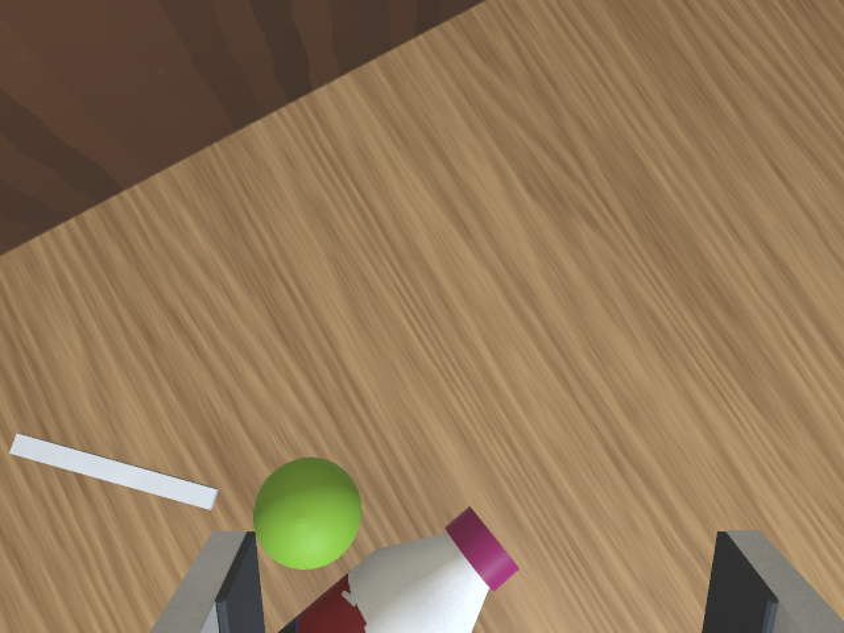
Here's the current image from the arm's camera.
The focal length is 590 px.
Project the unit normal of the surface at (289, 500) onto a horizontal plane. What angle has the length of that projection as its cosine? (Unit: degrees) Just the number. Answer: 67
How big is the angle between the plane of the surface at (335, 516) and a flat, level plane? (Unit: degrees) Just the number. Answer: 38
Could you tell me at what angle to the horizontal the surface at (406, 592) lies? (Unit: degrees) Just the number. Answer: 36
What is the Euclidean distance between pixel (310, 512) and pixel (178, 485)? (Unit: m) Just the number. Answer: 0.074
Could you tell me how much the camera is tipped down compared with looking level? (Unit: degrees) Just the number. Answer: 80
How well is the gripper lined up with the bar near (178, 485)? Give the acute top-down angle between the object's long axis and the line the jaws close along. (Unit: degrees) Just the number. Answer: 15
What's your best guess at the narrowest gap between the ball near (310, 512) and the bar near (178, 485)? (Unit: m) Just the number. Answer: 0.026
